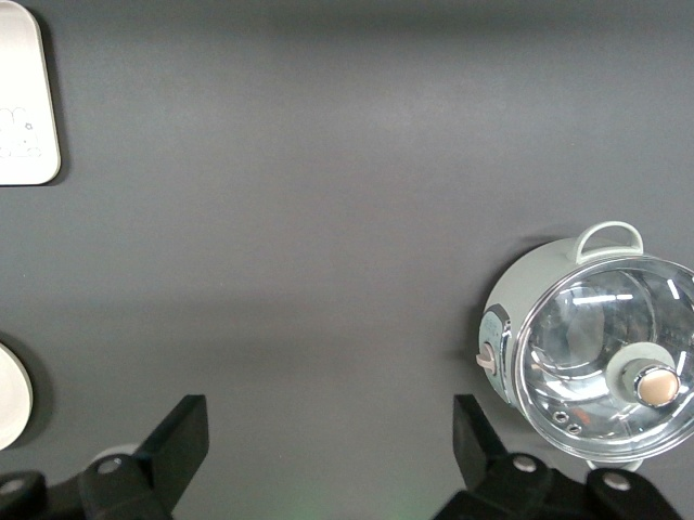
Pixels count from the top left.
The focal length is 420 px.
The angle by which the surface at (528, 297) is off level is 87°.
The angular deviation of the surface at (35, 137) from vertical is 88°.
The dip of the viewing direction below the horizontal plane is 79°.
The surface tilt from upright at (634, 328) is 49°.
